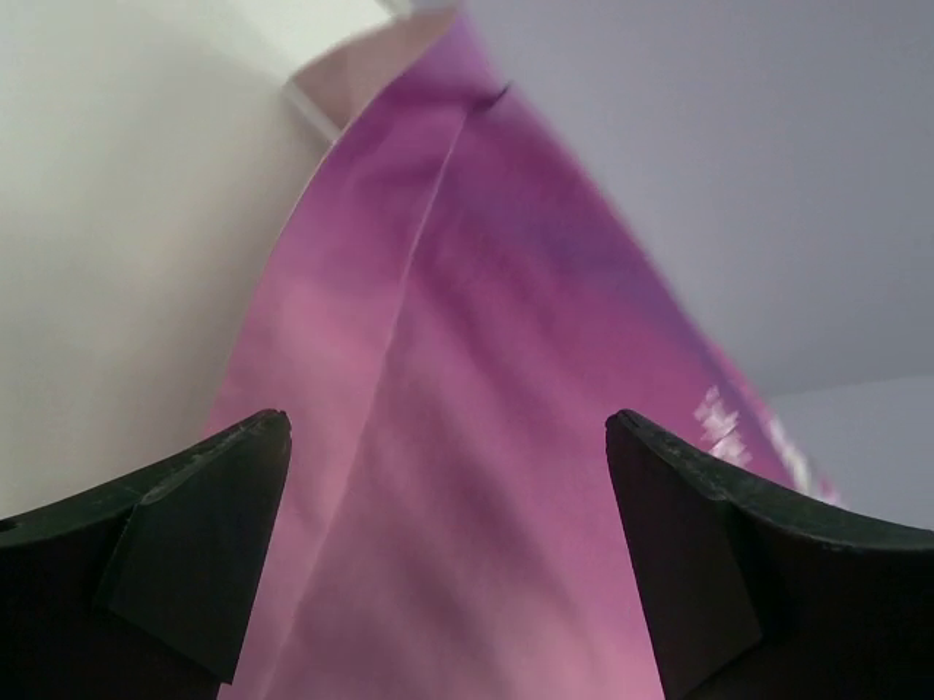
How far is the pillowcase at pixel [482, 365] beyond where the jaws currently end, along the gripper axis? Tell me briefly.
0.05 m or so.
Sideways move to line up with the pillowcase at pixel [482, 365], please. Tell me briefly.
Just about 0.01 m right.
